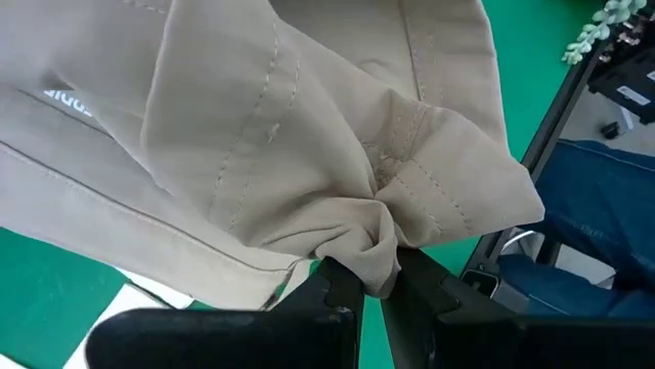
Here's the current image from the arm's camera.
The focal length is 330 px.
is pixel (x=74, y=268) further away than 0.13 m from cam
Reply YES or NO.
YES

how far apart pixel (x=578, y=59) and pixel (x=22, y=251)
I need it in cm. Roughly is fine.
50 cm

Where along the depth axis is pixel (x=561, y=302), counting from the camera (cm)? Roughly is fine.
39 cm

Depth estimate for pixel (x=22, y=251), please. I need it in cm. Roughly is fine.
25 cm

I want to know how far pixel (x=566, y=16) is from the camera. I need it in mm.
324 mm

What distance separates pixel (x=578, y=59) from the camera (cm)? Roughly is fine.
31 cm

